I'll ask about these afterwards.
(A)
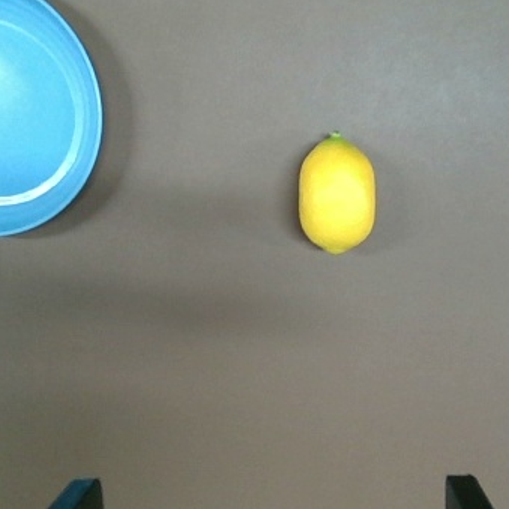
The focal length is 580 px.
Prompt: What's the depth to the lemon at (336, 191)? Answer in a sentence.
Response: The range from the camera to the lemon at (336, 191) is 42.0 cm.

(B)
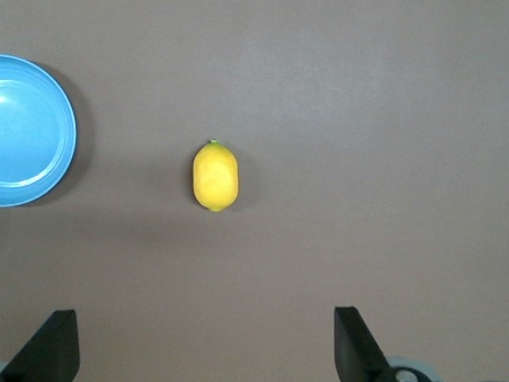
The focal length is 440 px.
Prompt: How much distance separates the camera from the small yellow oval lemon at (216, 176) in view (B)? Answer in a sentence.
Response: Measured from the camera, the small yellow oval lemon at (216, 176) in view (B) is 53.8 cm away.

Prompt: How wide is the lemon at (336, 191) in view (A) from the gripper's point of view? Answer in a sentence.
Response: Side to side, the width of the lemon at (336, 191) in view (A) is about 5.8 cm.

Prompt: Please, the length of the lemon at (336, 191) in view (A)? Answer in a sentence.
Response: The physical length of the lemon at (336, 191) in view (A) comes to roughly 9.2 cm.

